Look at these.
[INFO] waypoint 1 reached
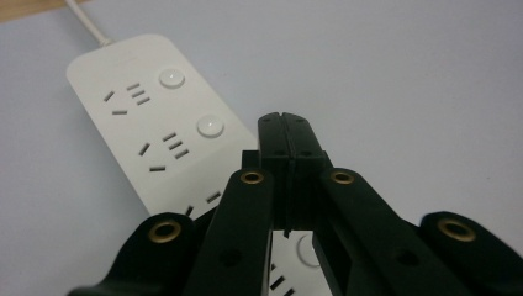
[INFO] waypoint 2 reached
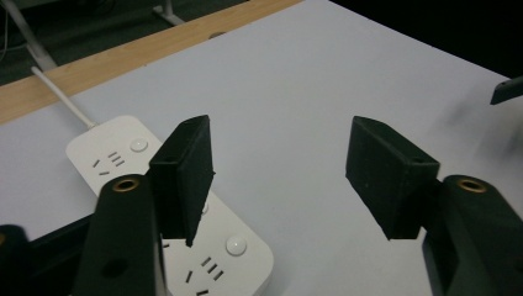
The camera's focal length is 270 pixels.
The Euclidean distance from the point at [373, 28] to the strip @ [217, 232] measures 46.1 cm.
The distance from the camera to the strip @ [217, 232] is 19.8 cm.
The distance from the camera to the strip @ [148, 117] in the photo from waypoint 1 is 14.9 cm.
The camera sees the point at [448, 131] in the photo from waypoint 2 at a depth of 33.0 cm.
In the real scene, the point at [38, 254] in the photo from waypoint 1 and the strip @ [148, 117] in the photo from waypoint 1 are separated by 9.0 cm, point to point.
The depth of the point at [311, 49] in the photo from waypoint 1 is 25.0 cm.
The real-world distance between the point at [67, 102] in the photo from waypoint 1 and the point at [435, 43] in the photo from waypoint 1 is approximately 34.4 cm.
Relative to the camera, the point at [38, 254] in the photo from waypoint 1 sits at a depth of 13.7 cm.
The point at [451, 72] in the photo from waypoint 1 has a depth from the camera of 26.1 cm.
